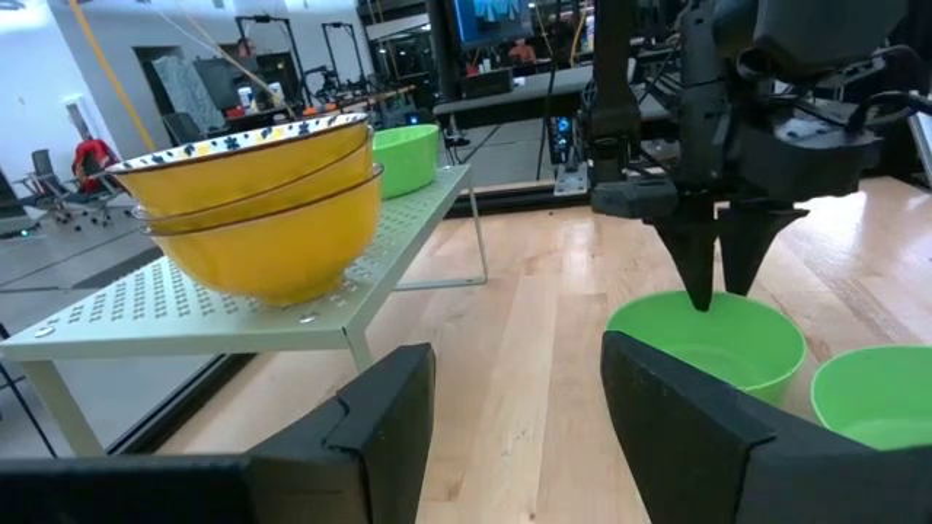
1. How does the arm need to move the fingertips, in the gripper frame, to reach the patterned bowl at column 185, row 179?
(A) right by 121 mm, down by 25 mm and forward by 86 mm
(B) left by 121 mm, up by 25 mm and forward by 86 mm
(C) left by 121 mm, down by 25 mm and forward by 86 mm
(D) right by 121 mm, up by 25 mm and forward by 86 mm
(B) left by 121 mm, up by 25 mm and forward by 86 mm
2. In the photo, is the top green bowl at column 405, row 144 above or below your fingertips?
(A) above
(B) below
(A) above
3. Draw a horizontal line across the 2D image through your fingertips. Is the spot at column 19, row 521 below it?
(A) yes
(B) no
(A) yes
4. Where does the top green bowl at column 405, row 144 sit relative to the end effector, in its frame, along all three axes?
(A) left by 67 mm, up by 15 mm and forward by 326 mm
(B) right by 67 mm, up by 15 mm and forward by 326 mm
(A) left by 67 mm, up by 15 mm and forward by 326 mm
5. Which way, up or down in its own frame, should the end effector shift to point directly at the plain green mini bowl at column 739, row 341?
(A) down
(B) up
(A) down
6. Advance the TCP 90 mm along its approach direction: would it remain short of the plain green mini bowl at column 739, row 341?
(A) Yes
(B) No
(A) Yes
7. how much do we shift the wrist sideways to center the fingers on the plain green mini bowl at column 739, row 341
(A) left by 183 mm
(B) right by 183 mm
(B) right by 183 mm
